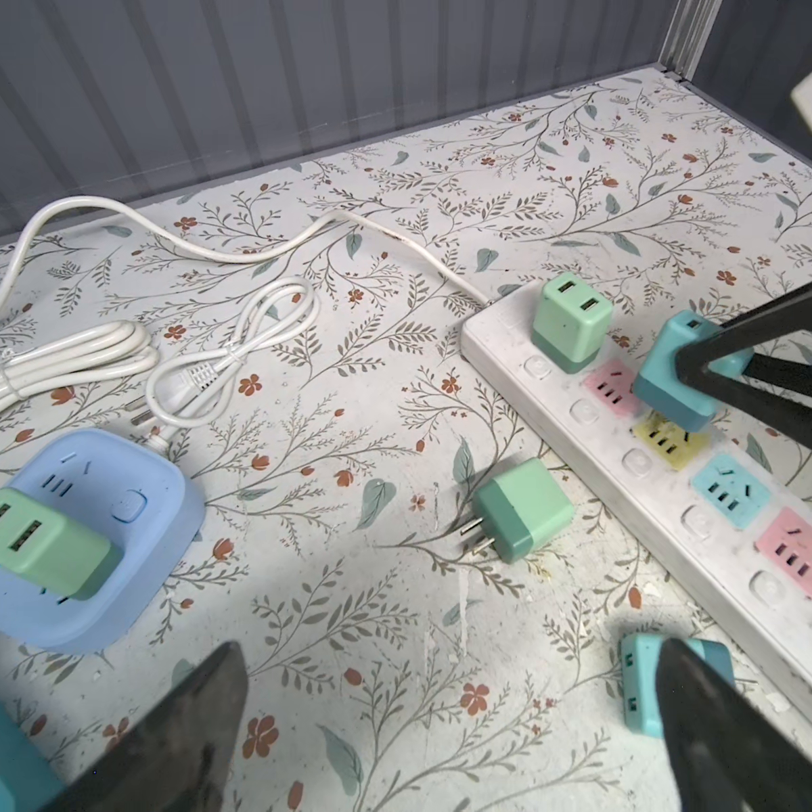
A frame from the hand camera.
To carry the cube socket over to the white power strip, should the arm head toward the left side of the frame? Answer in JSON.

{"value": "no"}

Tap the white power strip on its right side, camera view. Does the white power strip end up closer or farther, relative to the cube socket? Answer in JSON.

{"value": "closer"}

